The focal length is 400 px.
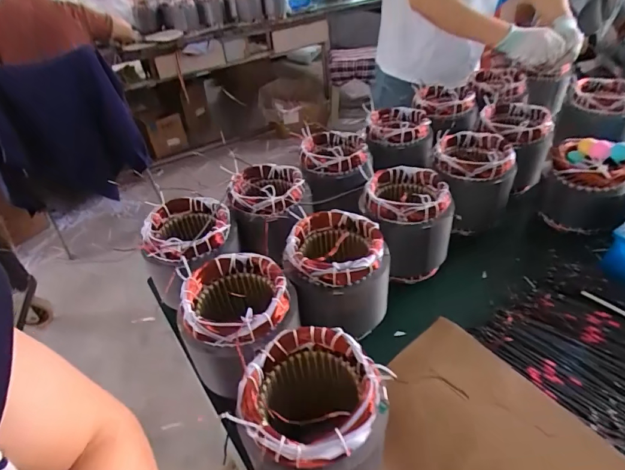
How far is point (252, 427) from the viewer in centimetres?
36.0

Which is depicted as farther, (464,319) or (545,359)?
(464,319)

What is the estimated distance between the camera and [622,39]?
154.3 centimetres

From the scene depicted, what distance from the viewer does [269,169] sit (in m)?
0.779

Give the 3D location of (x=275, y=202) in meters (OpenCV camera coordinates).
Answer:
(-0.064, -0.055, 0.679)

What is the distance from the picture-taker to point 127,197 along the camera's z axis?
235.3 centimetres

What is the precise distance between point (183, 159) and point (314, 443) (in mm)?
2640

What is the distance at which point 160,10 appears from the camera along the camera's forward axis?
229.8 cm

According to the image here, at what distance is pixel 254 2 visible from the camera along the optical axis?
211.1 centimetres

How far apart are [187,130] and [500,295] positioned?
8.090 feet

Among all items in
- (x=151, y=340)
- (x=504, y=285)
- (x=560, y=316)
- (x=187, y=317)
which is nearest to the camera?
(x=187, y=317)

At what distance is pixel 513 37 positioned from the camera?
40.34 inches

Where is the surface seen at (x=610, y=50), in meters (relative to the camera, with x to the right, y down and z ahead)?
(1.162, -0.721, 1.555)

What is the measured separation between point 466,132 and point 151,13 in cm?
224.7

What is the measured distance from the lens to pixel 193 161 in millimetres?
2710

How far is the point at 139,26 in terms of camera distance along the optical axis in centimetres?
241.7

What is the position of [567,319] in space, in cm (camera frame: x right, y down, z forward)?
(38.3, 12.7, 59.7)

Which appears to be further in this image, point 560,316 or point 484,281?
point 484,281

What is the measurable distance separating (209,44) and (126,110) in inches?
28.43

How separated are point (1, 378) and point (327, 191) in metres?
0.653

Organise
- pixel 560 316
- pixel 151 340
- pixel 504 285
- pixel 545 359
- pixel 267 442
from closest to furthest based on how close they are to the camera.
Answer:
pixel 267 442, pixel 545 359, pixel 560 316, pixel 504 285, pixel 151 340

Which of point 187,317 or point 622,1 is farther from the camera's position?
point 622,1

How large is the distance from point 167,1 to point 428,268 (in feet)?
7.654
